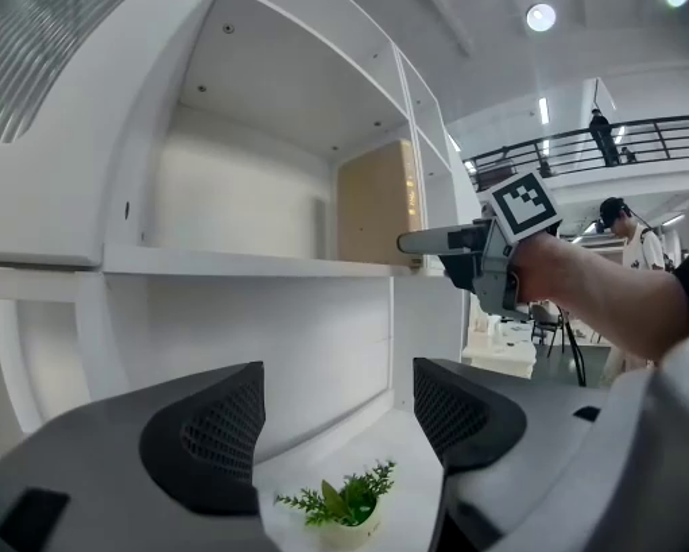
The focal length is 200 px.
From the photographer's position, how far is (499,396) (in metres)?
0.047

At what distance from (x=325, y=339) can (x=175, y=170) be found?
50.1 cm

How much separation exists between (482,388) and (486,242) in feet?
0.639

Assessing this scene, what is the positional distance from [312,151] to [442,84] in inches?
218.67

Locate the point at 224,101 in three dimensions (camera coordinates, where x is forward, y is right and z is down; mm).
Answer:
(263, -221, -316)

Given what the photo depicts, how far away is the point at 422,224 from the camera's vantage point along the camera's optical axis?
35.3 centimetres

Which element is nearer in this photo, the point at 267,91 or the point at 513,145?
the point at 267,91

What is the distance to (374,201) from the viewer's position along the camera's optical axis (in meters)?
0.349

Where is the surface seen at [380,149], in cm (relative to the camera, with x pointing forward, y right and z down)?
(33.2, 6.8, -23.4)

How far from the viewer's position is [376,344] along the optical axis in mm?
694

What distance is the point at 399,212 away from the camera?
1.036 ft

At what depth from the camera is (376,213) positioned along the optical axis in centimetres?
34.6

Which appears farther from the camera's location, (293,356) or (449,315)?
(449,315)

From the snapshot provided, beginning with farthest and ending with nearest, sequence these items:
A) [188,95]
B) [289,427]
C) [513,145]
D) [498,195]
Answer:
[513,145], [289,427], [188,95], [498,195]

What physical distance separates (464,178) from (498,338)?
4.748 ft

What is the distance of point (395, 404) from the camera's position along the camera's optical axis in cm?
71.8

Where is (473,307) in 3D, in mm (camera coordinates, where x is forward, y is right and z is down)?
(1344, 942, 237)

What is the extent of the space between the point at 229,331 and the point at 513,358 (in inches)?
57.43

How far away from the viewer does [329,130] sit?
0.380 m

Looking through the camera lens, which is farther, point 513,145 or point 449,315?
point 513,145

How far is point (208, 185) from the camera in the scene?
0.303 metres

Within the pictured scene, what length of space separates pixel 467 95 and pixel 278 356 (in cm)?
621.7

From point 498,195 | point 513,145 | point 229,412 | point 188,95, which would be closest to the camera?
point 229,412
